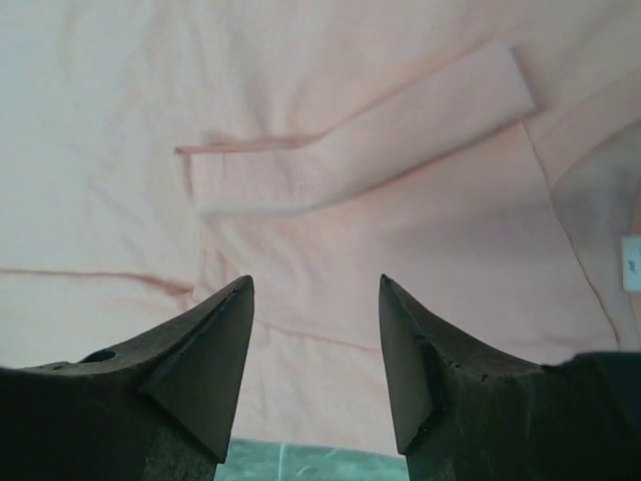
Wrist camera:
The range from the camera to point <283, 124> is 9 inches.
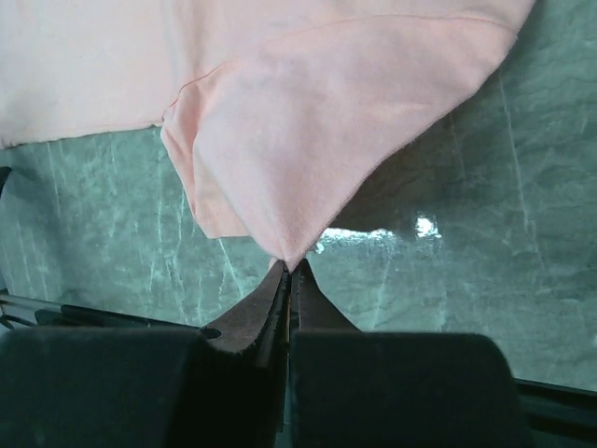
The range from the camera to point <43, 127> is 16 inches.
